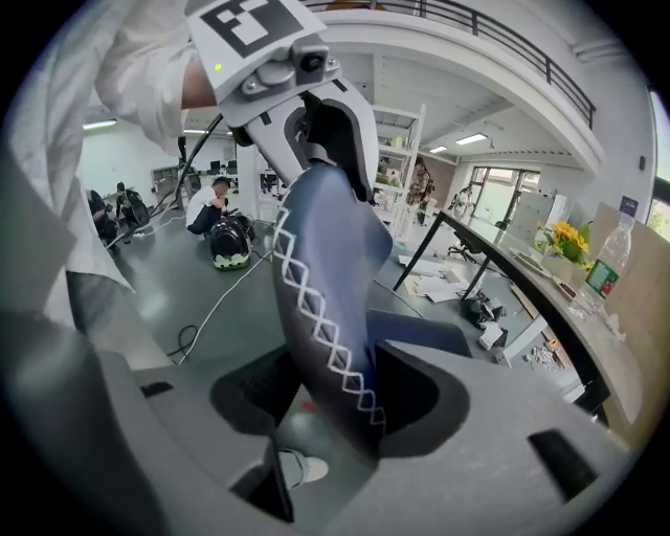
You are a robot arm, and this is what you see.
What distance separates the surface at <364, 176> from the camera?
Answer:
about 0.123 m
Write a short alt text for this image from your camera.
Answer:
Fisheye view of a gripper and a dark blue, white-laced object in a cluttered indoor workspace.
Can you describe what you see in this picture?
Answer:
A fisheye view shows a gripper with a black-and-white marker above a dark blue object with white zigzag lacing, in a bright indoor workspace with a table, shelves and people.
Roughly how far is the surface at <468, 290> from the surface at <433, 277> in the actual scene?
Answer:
about 0.379 m
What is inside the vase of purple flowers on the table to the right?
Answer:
The flowers are yellow, not purple.
